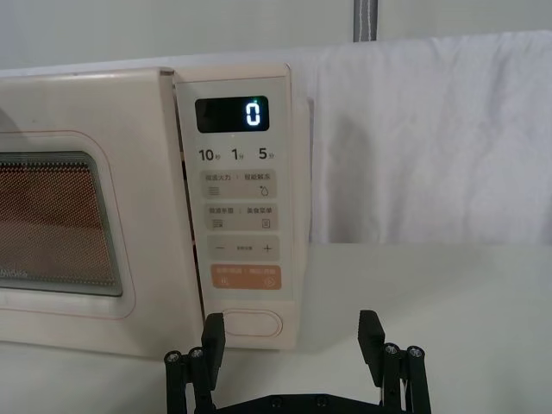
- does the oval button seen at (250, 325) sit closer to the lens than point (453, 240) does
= Yes
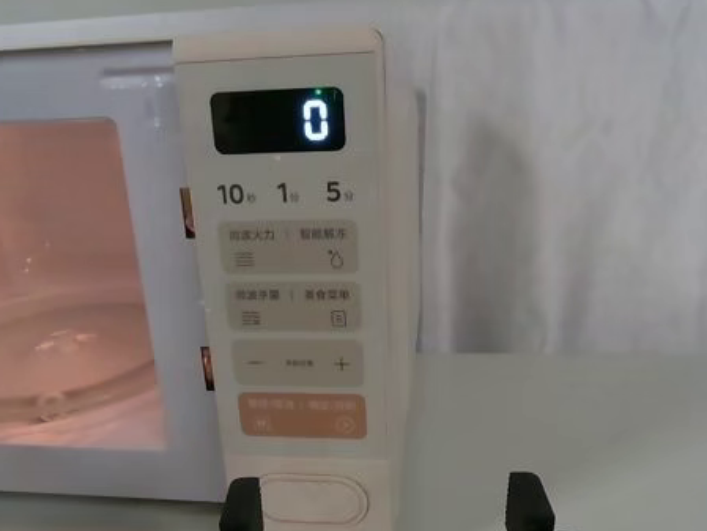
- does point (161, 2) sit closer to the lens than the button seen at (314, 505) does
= No
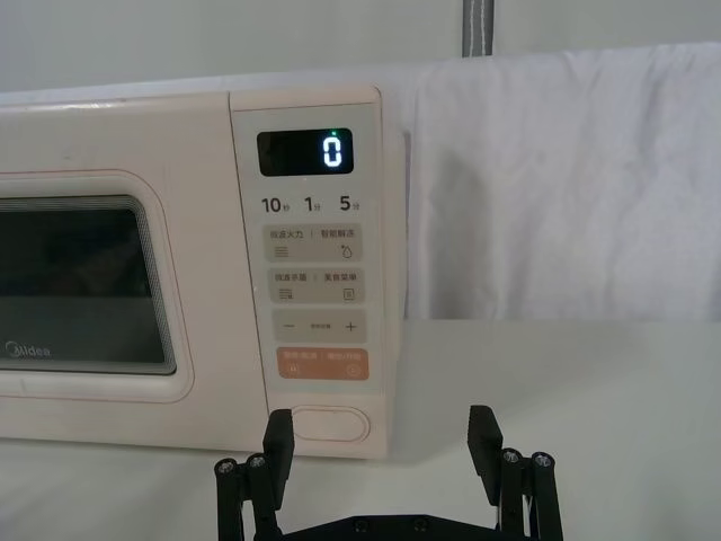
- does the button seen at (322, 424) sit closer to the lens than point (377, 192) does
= No
